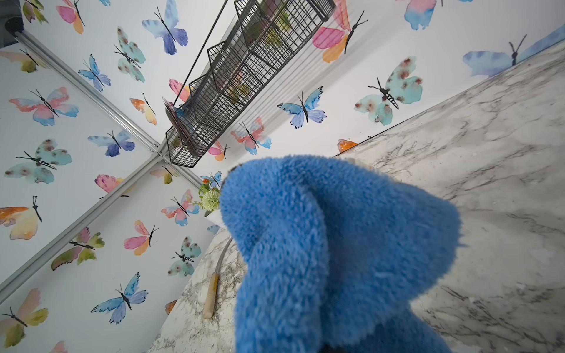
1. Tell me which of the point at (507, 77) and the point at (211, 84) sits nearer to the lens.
point at (507, 77)
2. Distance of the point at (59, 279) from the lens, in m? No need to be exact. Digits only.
0.57
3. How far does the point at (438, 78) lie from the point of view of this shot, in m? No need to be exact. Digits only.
0.41
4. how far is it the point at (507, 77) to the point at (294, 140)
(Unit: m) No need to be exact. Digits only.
0.46
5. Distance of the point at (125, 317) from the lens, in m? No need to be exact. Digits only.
0.64
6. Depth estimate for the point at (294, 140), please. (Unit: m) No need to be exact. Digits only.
0.64
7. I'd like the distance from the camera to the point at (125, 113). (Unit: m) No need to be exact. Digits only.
0.79
